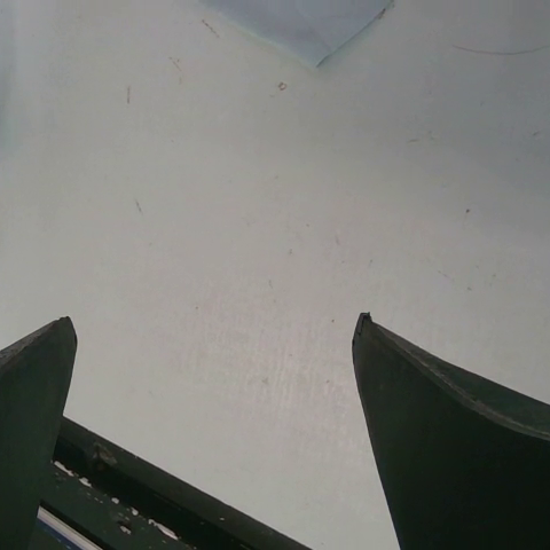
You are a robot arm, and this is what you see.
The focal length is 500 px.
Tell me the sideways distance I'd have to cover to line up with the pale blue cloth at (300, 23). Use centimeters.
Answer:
right: 4.4
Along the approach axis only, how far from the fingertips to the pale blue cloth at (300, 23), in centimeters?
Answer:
17.6
